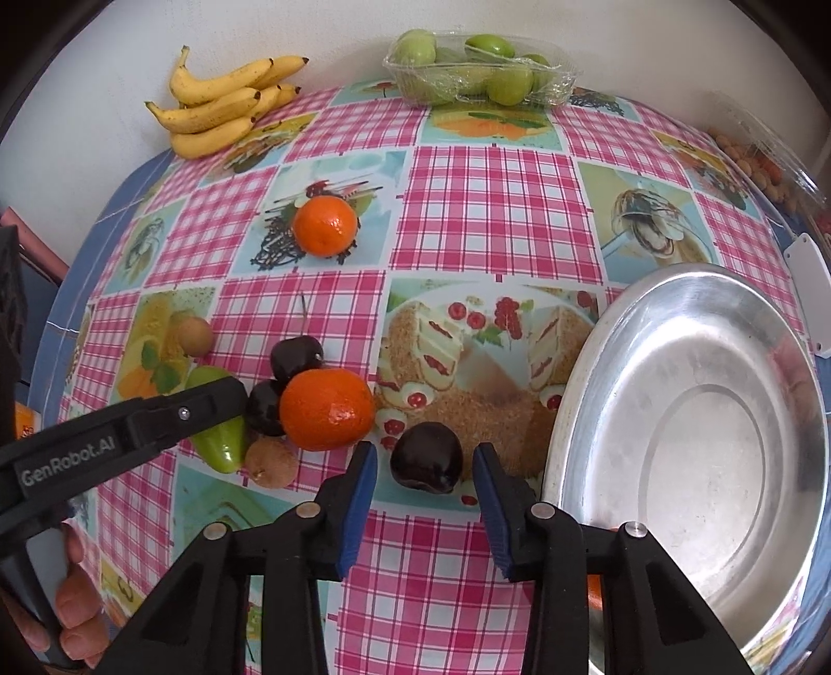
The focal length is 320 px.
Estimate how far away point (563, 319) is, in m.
0.153
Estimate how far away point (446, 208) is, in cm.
18.6
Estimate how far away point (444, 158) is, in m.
0.203
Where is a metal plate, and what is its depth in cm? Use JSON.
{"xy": [691, 427], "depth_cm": 12.4}
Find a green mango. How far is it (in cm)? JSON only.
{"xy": [223, 446], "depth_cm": 12.5}
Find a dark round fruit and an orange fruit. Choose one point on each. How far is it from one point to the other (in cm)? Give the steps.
Dark round fruit: at (425, 460), depth ~ 11.9 cm
Orange fruit: at (327, 406), depth ~ 11.8 cm
Offset in the image plane ~ 4.3 cm
Depth offset = 11.9 - 11.8 = 0.1 cm
Straight-line distance = sqrt(offset in the image plane**2 + depth offset**2) = sqrt(4.3**2 + 0.1**2) = 4.3 cm
